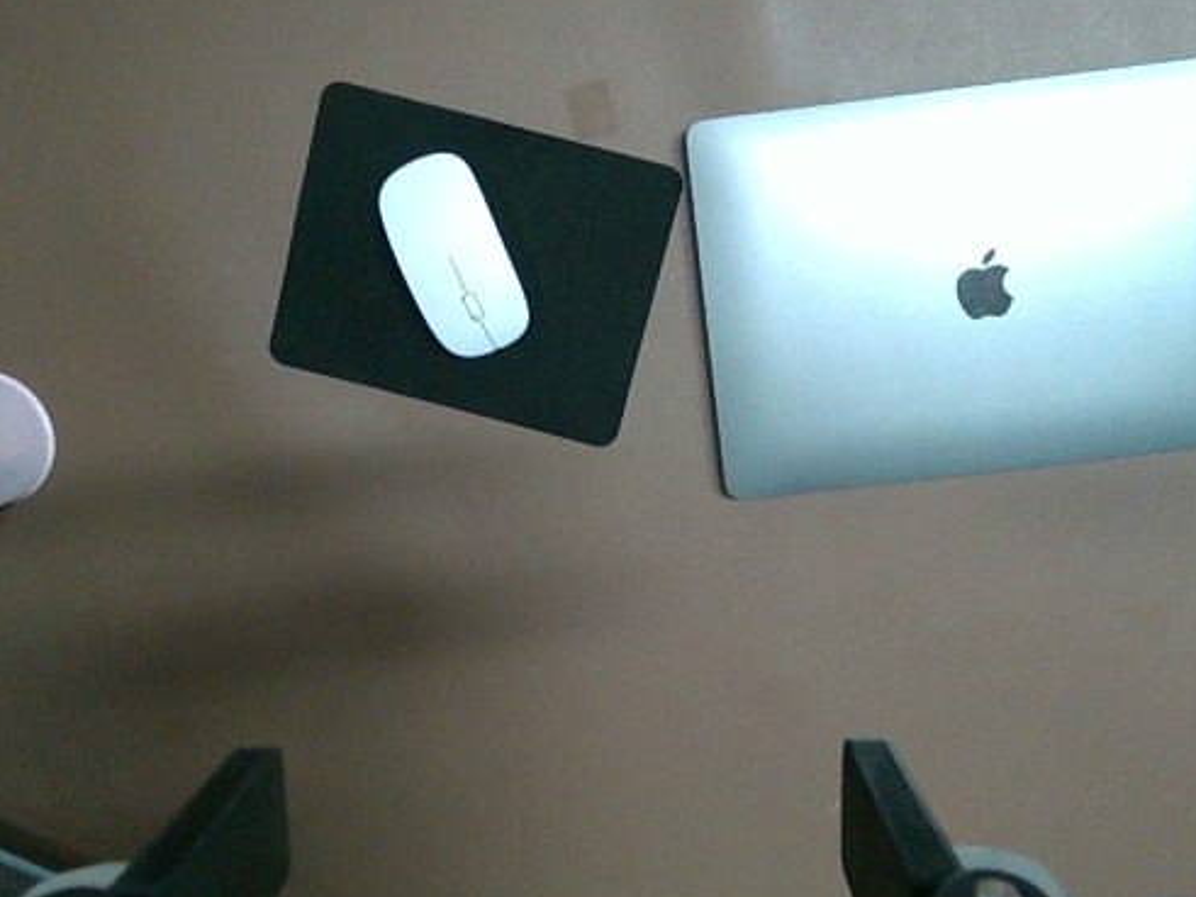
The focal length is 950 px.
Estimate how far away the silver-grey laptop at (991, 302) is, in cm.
51.8
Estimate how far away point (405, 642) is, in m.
0.566
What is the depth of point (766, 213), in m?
0.512
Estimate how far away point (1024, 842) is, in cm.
57.0
